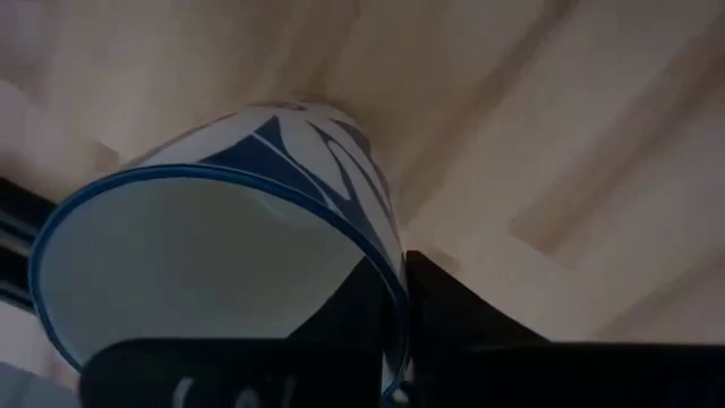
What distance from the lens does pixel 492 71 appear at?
14.7cm

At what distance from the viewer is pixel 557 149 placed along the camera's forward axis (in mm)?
160

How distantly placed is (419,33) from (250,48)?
6.9 centimetres

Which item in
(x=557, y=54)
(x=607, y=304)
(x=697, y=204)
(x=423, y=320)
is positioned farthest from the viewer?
(x=607, y=304)

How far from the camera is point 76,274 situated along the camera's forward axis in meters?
0.099

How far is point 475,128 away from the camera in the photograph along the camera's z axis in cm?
15.9

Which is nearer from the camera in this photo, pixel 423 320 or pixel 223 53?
pixel 423 320

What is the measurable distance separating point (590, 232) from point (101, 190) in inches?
7.72

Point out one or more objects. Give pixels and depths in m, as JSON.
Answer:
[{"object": "white mug", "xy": [228, 243], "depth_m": 0.142}]

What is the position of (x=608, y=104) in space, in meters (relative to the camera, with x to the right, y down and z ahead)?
(0.100, -0.042, 0.149)

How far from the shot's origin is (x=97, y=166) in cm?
18.5

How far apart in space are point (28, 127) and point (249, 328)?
15.5 centimetres

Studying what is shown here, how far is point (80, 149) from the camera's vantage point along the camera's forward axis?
181 millimetres

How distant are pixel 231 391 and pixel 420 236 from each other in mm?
158

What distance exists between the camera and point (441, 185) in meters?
0.173

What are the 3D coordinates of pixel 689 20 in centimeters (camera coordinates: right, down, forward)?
(11.8, -6.8, 13.3)

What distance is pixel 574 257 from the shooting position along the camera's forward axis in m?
0.186
